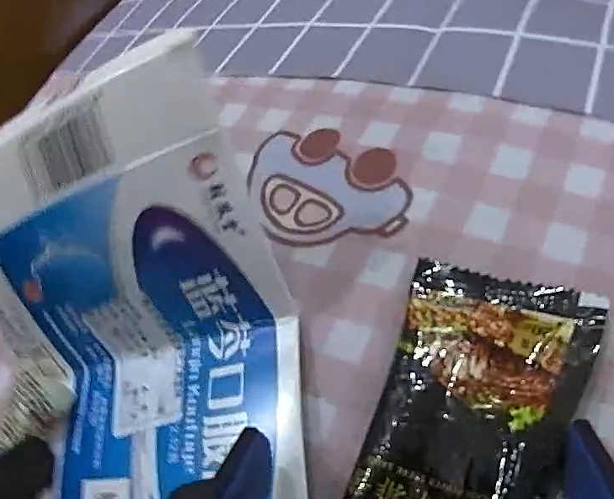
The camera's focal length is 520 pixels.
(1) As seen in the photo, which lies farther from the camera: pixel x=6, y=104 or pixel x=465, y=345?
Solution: Pixel x=6, y=104.
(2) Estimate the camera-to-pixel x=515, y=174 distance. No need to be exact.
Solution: About 143 millimeters.
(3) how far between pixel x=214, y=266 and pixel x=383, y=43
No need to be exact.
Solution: About 119 millimeters.
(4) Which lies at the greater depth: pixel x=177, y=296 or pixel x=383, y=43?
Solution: Pixel x=383, y=43.
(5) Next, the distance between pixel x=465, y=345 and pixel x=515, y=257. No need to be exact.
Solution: About 32 millimeters.
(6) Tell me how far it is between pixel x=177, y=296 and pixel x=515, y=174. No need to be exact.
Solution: About 103 millimeters.
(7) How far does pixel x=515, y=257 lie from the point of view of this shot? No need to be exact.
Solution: About 130 millimeters.
